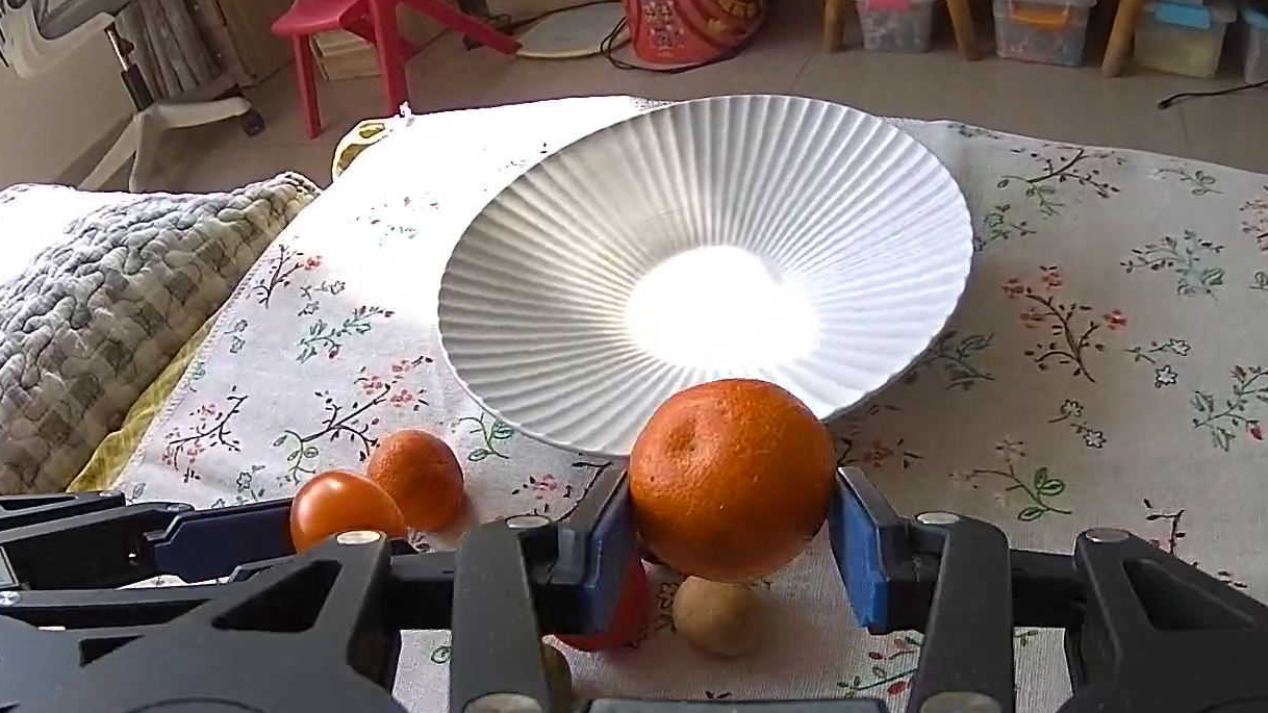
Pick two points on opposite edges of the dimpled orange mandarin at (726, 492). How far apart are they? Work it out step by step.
Real size ~ 3.6 cm
Opposite edges: (706, 578), (753, 380)
Size in the image = sqrt((753 - 706)**2 + (578 - 380)**2) = 204 px
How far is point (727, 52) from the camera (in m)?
1.25
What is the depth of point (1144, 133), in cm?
93.6
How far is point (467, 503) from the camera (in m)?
0.27
